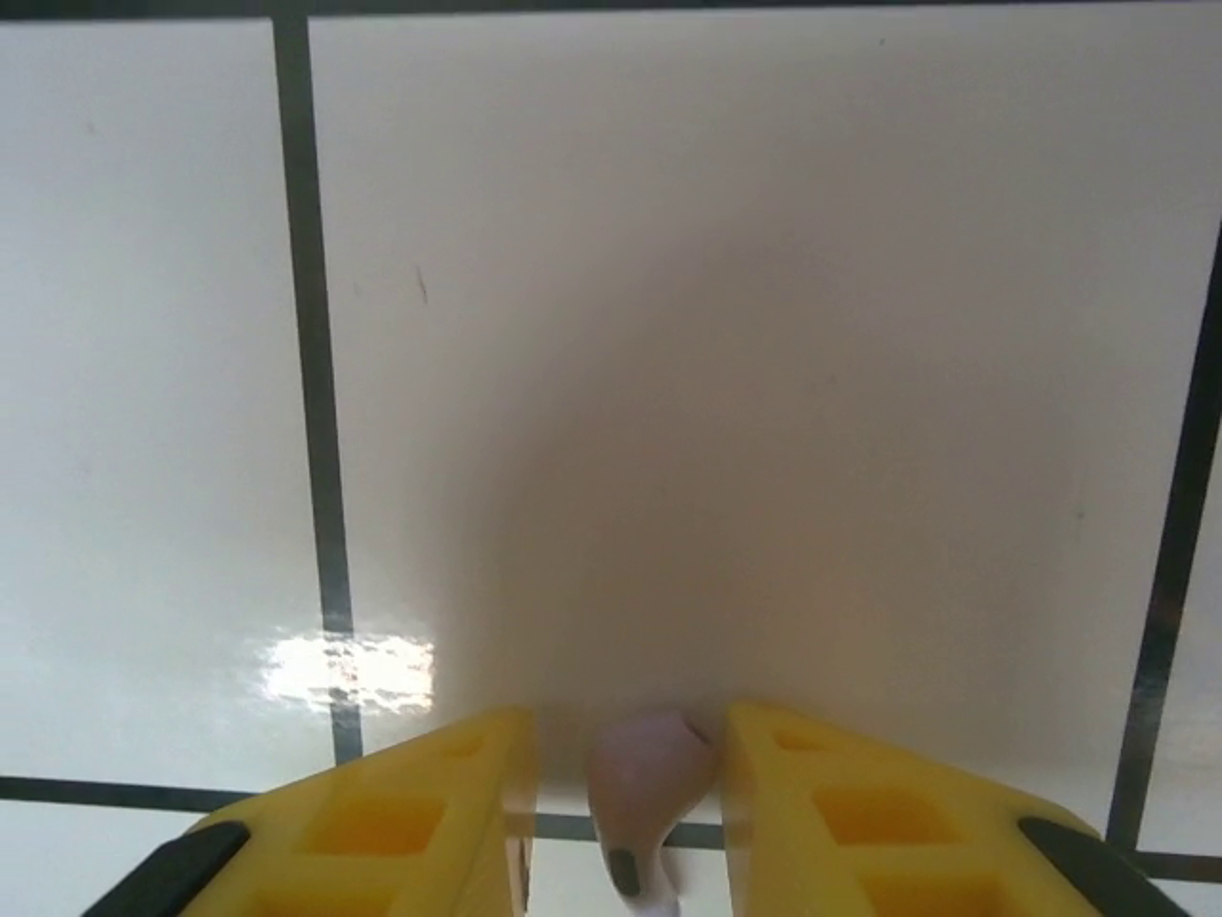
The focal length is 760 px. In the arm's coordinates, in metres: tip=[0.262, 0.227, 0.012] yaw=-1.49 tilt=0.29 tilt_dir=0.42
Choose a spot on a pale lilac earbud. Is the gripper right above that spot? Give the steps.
Pale lilac earbud: pixel (652, 763)
Spot straight below the gripper: (627, 744)
Offset right in the picture ≈ 0.003 m
Offset up in the picture ≈ -0.002 m
Picture right, in the arm's axes = (cos(yaw), sin(yaw)) = (cos(-1.49), sin(-1.49)) = (0.081, -0.997)
Picture up, in the arm's axes = (-sin(yaw), cos(yaw)) = (0.997, 0.081)
Move = offset right * picture right + offset up * picture up = 0.003 * (0.081, -0.997) + (-0.002) * (0.997, 0.081) = (-0.002, -0.003) m
Target = tip + move = (0.262, 0.227) + (-0.002, -0.003) = (0.260, 0.224) m
Distance to move = sqrt((-0.002)^2 + (-0.003)^2) = 0.004 m
Lined up (within 0.02 m)? 0.004 < 0.02, so yes
